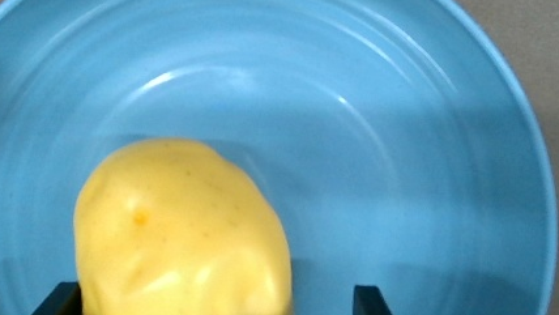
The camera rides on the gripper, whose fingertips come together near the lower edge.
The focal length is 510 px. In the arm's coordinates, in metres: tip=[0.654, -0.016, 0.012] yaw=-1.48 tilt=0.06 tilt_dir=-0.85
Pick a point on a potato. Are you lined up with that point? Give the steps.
Potato: at (184, 272)
Going straight down, the gripper lands at: (223, 301)
Offset right in the picture: about -0.009 m
Offset up in the picture: about 0.026 m
Picture right, in the arm's axes = (cos(yaw), sin(yaw)) = (cos(-1.48), sin(-1.48)) = (0.091, -0.996)
Picture up, in the arm's axes = (-sin(yaw), cos(yaw)) = (0.996, 0.091)
Move = offset right * picture right + offset up * picture up = -0.009 * (0.091, -0.996) + 0.026 * (0.996, 0.091) = (0.025, 0.011) m
Target = tip + move = (0.654, -0.016) + (0.025, 0.011) = (0.679, -0.005) m
Length of the move = sqrt(0.025^2 + 0.011^2) = 0.027 m
Lined up (within 0.02 m)? 0.027 >= 0.02, so no
